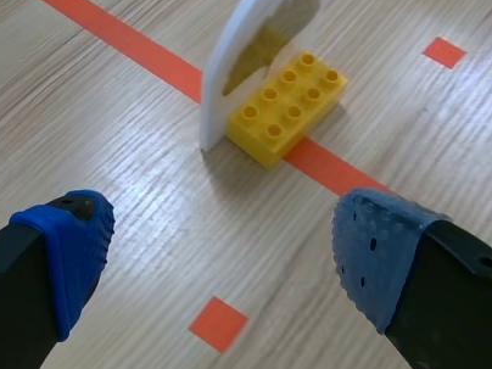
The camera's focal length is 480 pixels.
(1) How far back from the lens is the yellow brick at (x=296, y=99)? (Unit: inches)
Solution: 10.1 in.
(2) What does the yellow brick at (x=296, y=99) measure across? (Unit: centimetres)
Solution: 3.3 cm.
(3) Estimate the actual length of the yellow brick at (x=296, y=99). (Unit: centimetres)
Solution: 6.7 cm.
